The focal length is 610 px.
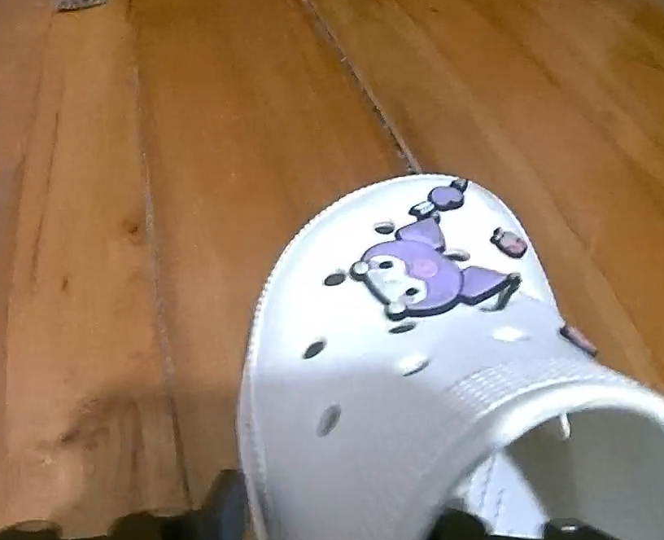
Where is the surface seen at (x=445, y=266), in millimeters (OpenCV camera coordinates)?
(32, -1, 166)

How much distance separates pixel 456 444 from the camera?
3.72 inches

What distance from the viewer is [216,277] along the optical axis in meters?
0.257

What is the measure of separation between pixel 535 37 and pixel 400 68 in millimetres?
142

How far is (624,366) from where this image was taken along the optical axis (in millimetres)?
240

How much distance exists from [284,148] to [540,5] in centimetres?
33.1

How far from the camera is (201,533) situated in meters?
0.089

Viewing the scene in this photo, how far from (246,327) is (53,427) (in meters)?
0.087

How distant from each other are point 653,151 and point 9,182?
1.282ft

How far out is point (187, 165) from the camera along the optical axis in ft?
0.999

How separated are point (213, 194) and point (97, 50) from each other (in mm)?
189

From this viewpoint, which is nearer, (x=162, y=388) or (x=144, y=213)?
(x=162, y=388)

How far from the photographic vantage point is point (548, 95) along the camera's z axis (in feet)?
1.251

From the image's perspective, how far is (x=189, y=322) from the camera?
0.787ft

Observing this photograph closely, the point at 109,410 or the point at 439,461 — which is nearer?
the point at 439,461

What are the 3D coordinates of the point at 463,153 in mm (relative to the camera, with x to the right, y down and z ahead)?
(73, -66, 327)

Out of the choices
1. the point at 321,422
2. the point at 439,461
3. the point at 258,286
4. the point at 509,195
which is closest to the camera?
the point at 439,461

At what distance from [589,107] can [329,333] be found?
0.313m

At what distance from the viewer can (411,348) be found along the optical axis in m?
0.130

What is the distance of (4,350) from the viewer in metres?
0.224

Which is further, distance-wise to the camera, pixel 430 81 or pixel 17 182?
pixel 430 81

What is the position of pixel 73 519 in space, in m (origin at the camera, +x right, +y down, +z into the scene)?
(-0.089, 0.085, 0.182)

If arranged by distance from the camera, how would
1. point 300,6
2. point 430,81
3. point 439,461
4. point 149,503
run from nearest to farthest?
point 439,461
point 149,503
point 430,81
point 300,6
